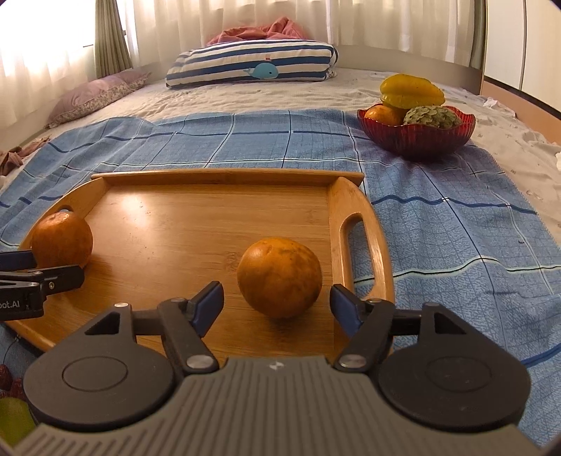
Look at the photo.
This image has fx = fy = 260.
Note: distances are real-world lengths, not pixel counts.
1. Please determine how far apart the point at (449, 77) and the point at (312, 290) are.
167.7 cm.
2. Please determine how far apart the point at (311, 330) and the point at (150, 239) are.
17.1 cm.
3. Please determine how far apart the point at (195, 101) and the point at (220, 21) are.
95.7 cm.
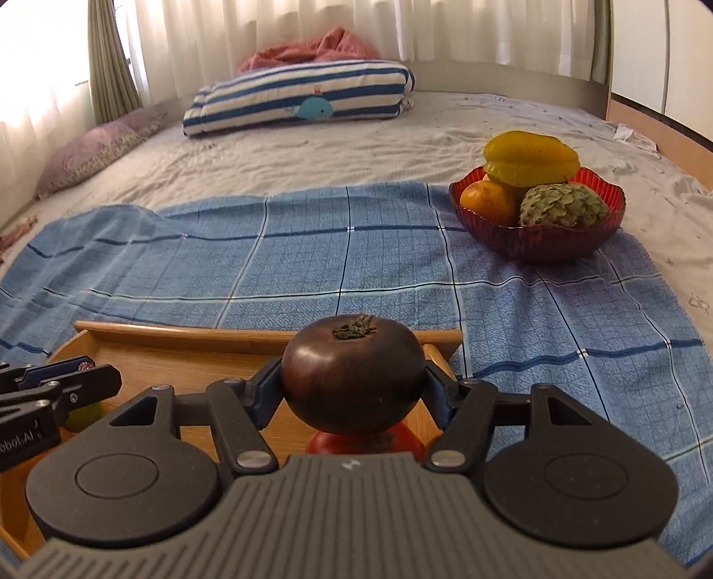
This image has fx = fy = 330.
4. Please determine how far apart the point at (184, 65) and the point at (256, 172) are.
114.7 cm.
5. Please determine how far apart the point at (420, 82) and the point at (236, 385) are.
142.2 cm.
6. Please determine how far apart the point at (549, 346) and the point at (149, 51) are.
182.6 cm.
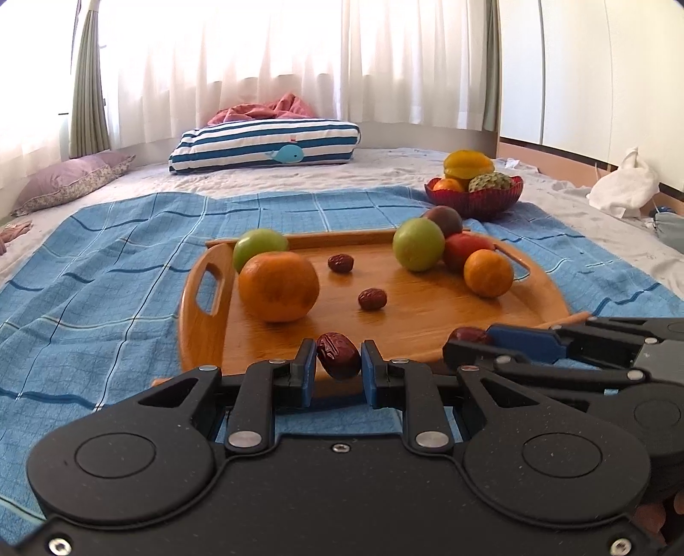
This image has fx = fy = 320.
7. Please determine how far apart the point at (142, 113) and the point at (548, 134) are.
199.9 cm.
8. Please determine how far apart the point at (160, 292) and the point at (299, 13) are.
164.5 cm.
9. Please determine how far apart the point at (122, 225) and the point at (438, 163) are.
113.5 cm.
